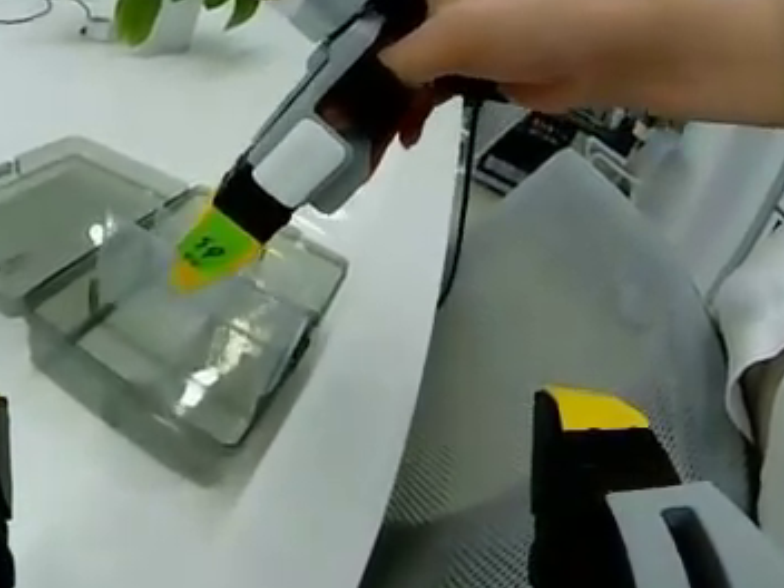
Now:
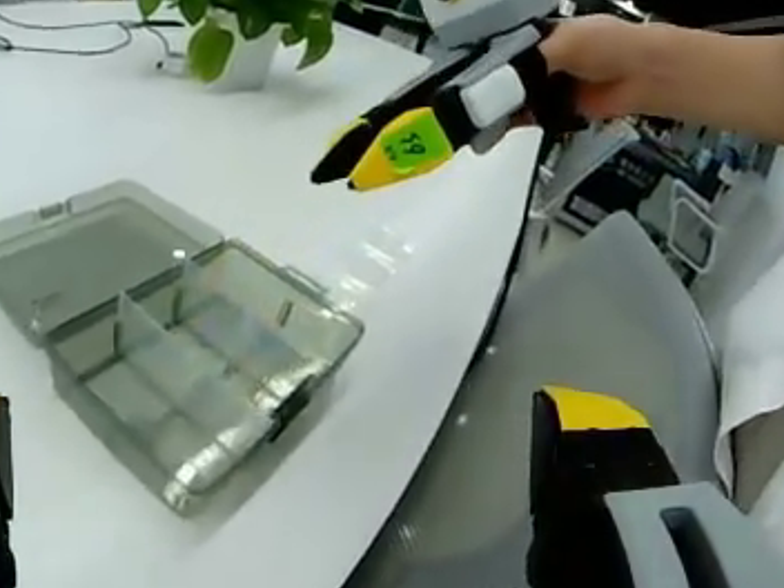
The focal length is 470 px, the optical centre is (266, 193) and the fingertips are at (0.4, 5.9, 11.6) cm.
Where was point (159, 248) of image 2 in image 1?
[119, 201]
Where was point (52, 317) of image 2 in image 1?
[23, 280]
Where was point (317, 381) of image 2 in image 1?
[311, 327]
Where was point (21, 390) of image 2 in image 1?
out of view
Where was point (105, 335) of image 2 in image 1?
[81, 294]
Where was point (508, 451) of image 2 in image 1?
[489, 390]
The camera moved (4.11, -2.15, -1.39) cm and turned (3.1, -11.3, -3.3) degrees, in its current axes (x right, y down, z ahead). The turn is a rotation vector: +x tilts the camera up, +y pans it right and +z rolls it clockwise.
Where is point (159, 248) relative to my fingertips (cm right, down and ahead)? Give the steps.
In image 1: (119, 201)
Lens distortion: small
Corrected for the turn = (119, 201) rotated by (-3.1, 11.3, 3.3) degrees = (215, 220)
Disparity in x = 215 - 159 = 56 px
Pixels from centre = 215 - 266 = -51 px
Depth = (focal length × move right - pixels from centre × move ahead) / disparity = (470 × 4.11 - (-51) × (-1.39)) / 56 = (1931.7 - 70.89) / 56 = 1860.81 / 56 = 33.2 cm
Right of the camera = (x - centre x) × depth / focal length = (159 - 266) × 33.2 / 470 = -7.6 cm
Down from the camera = (y - centre y) × depth / focal length = (248 - 193) × 33.2 / 470 = 3.9 cm
From the fingertips = (right, down, depth) - fingertips = (-7.6, 3.9, 33.2) - (0.4, 5.9, 11.6) = (-8.0, -2.0, 21.6) cm
Between the fingers? no
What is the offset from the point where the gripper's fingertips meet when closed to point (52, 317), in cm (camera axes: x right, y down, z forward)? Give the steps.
In image 1: (23, 280)
Lens distortion: large, but it has little effect on this depth
Corrected for the turn = (23, 280) rotated by (-3.1, 11.3, 3.3) degrees = (124, 288)
Disparity in x = 124 - 52 = 72 px
Pixels from centre = 124 - 266 = -142 px
Depth = (focal length × move right - pixels from centre × move ahead) / disparity = (470 × 4.11 - (-142) × (-1.39)) / 72 = (1931.7 - 197.38) / 72 = 1734.32 / 72 = 24.1 cm
Right of the camera ≈ -12.2 cm
Down from the camera ≈ 7.0 cm
From the fingertips = (right, down, depth) - fingertips = (-12.2, 7.0, 24.1) - (0.4, 5.9, 11.6) = (-12.6, 1.1, 12.5) cm
Between the fingers? no
